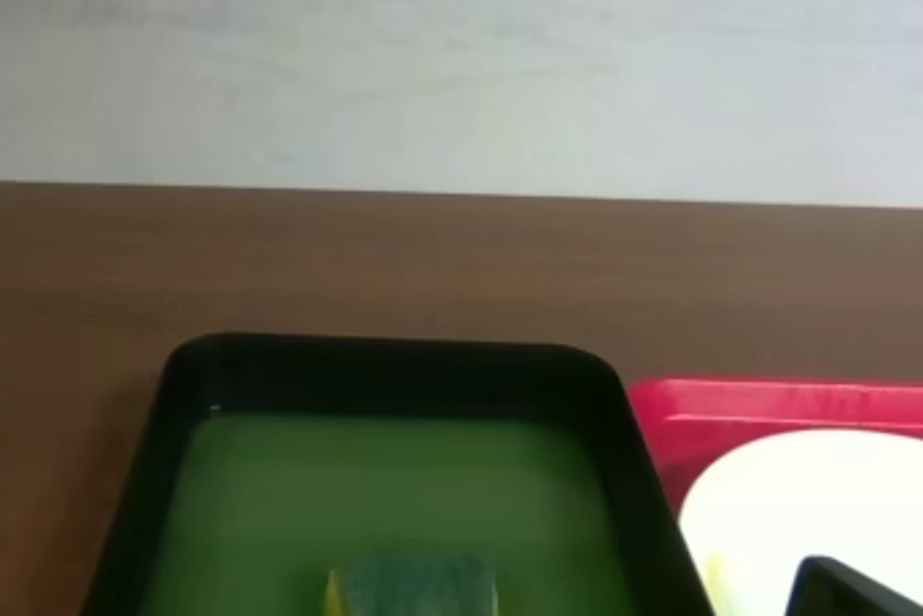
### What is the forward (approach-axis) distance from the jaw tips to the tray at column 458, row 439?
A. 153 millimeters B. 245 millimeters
B

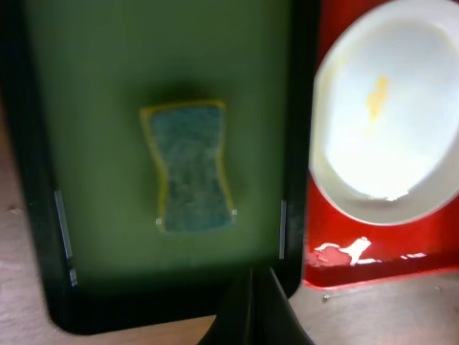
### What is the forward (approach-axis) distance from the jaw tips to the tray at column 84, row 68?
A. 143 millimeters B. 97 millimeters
A

